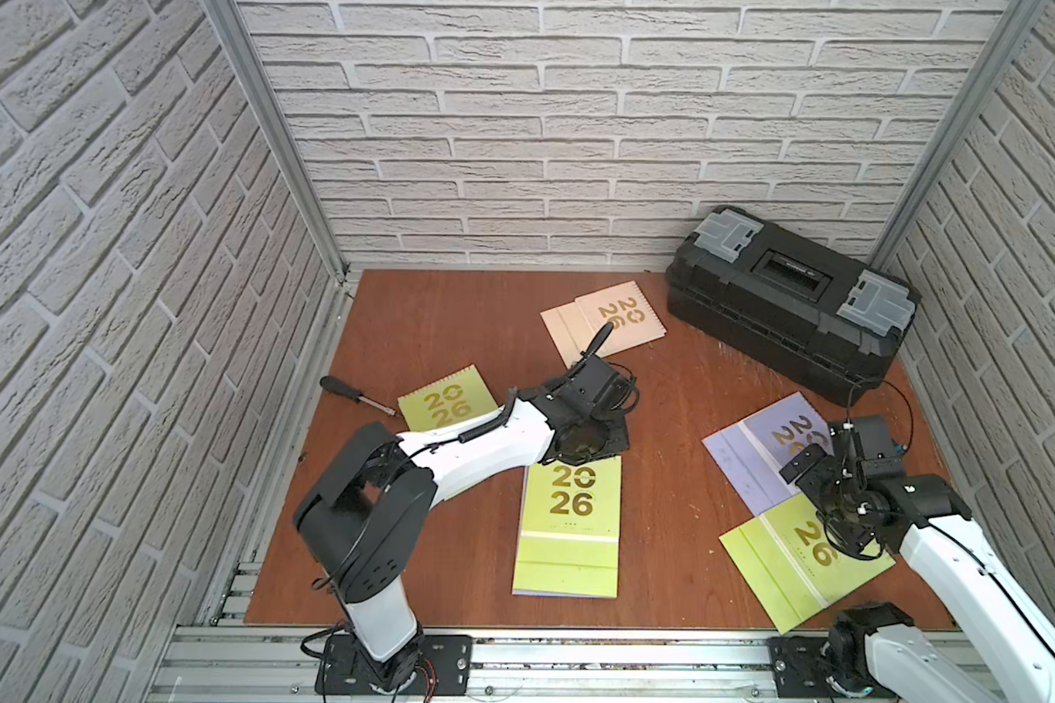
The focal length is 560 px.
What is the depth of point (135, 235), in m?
0.69
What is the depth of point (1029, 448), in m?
0.84
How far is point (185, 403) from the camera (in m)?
0.79
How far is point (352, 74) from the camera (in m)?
0.94
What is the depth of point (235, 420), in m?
0.91
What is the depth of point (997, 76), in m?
0.90
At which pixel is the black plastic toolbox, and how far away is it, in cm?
(825, 321), 92.8 cm
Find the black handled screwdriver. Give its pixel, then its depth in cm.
(334, 383), 102.4 cm
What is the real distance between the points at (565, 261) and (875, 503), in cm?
83.7
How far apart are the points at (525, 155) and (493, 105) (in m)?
0.11
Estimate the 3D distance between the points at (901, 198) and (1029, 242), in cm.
31.8
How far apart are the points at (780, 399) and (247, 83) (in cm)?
105.0
